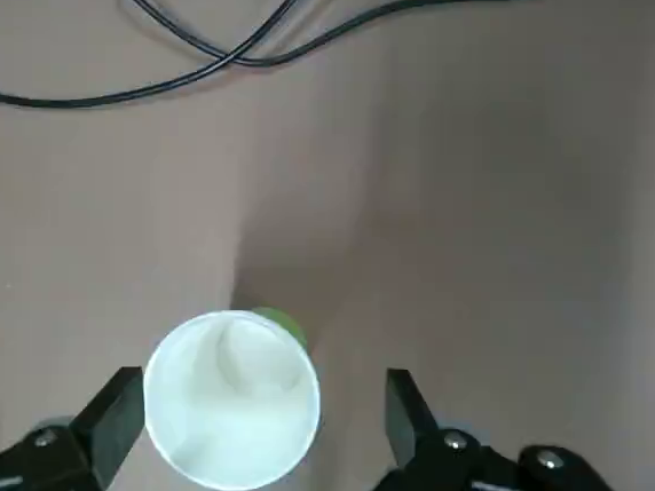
What's the sideways correction so the jaws line up with the yellow-green cup at pixel 230,398, in cm?
From here, 2.6 centimetres left.
What's the distance from my viewpoint to the yellow-green cup at pixel 230,398, in cm?
Its depth is about 24.6 centimetres.
Is moving up or moving down in the wrist cam view what aims the gripper at the yellow-green cup at pixel 230,398?
Go down.
